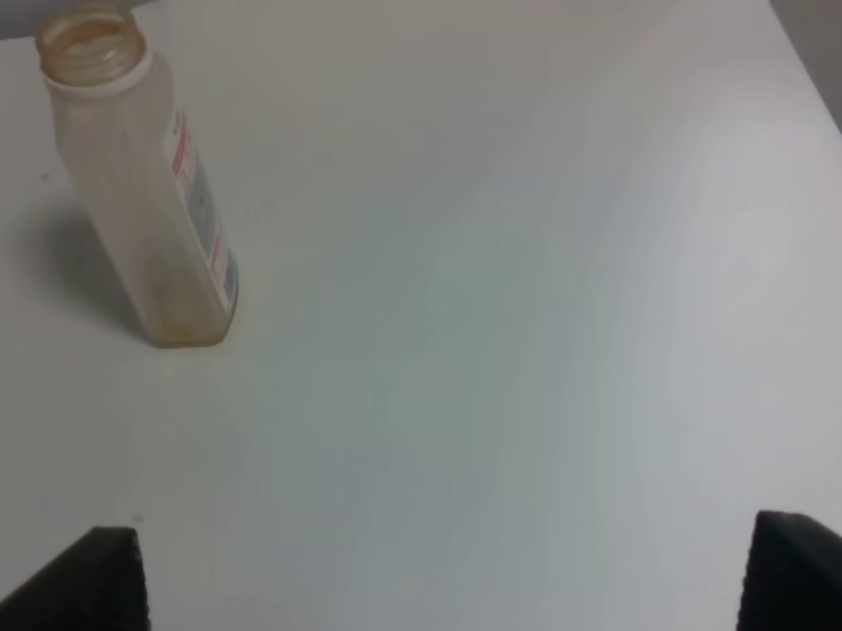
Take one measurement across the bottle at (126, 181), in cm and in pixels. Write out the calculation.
True span: about 4.8 cm
Endpoints: (79, 198), (199, 156)
Apparent span = sqrt((199 - 79)^2 + (198 - 156)^2) = 127 px
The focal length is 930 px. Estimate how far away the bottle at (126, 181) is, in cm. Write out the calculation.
Depth = focal length * true span / apparent span = 930 * 4.8 / 127 = 35.1 cm
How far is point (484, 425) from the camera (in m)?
0.379
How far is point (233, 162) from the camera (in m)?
0.488
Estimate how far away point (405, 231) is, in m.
0.450
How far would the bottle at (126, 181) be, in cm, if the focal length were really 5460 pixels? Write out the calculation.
Depth = focal length * true span / apparent span = 5460 * 4.8 / 127 = 206.4 cm
